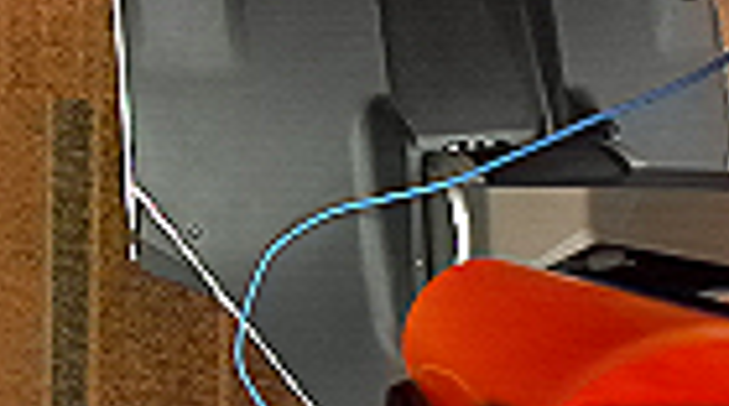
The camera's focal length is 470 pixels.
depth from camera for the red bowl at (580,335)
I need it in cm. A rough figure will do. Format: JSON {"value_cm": 10}
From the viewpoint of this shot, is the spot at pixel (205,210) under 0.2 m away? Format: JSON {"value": false}
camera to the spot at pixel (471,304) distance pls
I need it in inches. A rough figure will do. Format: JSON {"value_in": 5}
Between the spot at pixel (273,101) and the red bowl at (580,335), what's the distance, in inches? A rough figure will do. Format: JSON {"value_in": 13}
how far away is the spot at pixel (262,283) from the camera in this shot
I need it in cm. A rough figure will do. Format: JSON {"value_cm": 39}
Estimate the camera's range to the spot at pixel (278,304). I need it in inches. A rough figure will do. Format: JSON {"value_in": 16}
